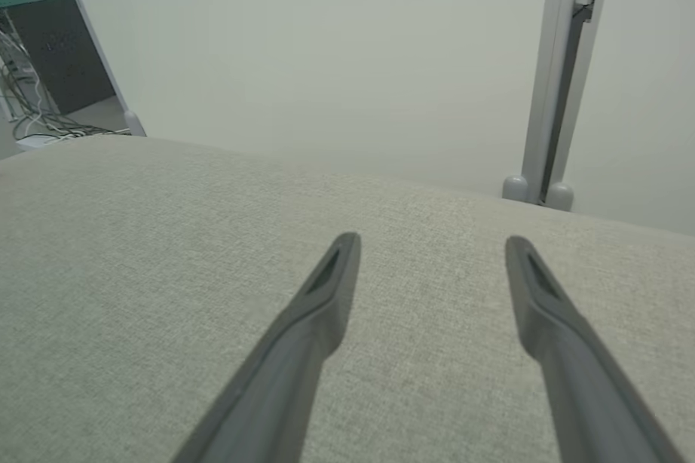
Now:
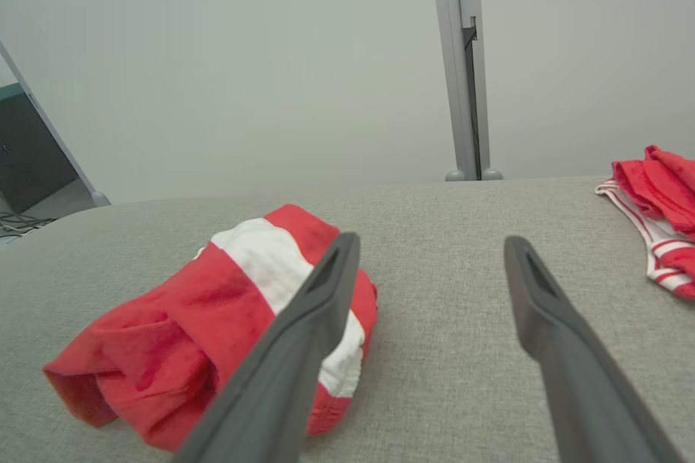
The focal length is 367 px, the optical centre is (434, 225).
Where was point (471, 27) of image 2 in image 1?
[587, 4]
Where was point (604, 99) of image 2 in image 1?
out of view
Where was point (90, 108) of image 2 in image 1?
[133, 20]
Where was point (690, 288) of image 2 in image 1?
out of view
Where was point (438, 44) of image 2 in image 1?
[538, 18]
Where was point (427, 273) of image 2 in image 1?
[484, 378]
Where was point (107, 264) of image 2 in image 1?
[72, 222]
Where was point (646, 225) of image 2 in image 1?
out of view
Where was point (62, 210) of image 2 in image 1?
[103, 121]
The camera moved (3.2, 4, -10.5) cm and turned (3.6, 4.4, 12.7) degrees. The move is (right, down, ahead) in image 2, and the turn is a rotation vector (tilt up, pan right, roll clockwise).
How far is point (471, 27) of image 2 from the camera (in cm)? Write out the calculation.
Match in image 1: (587, 4)
Lens distortion: small
Without the rotation = (587, 4) rotated by (-3.6, -4.4, -12.7) degrees = (504, 16)
Parallax in x = 504 - 471 = 33 px
Pixels from centre = 504 - 434 = 70 px
Depth = (focal length * move right - pixels from centre * move ahead) / parallax = (367 * 3.2 - 70 * (-10.5)) / 33 = (1174.4 - (-735)) / 33 = 1909.4 / 33 = 57.9 cm
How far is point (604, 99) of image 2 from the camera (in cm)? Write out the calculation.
Match in image 1: out of view, so can't triangulate
Estimated depth ≈ 58.3 cm
